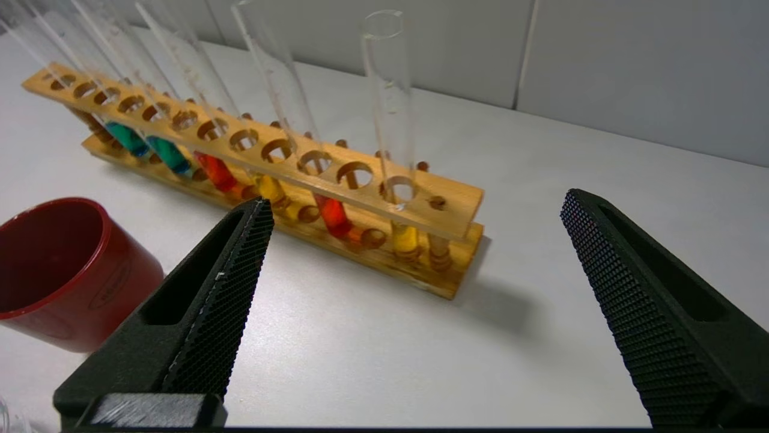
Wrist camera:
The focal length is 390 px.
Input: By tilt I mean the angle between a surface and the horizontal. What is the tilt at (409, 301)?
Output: 0°
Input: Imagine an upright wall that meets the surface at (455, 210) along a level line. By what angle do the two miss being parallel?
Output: 86°
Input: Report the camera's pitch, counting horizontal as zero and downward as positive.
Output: 53°
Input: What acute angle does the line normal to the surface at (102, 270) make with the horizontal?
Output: 4°
